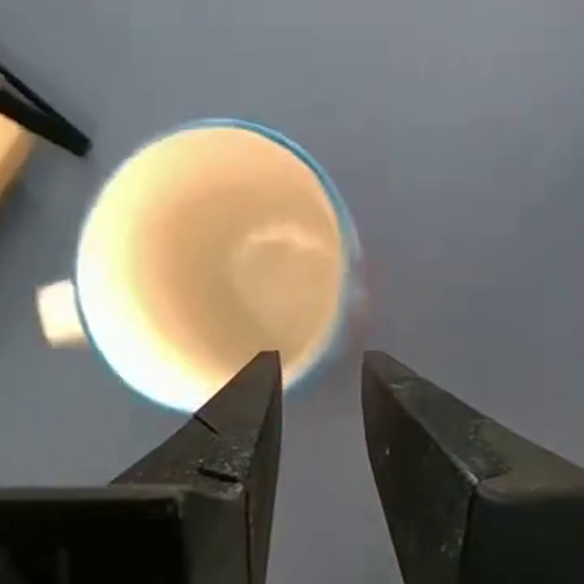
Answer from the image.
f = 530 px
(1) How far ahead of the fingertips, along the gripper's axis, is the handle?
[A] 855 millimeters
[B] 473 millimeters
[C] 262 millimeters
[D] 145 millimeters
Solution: [D] 145 millimeters
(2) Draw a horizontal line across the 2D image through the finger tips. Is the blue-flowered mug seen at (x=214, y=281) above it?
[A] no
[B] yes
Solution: [B] yes
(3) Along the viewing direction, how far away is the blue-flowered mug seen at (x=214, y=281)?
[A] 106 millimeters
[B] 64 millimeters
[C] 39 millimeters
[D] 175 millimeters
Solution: [D] 175 millimeters
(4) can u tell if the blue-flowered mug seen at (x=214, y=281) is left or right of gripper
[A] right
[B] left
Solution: [B] left
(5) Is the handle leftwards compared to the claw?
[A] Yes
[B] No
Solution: [A] Yes
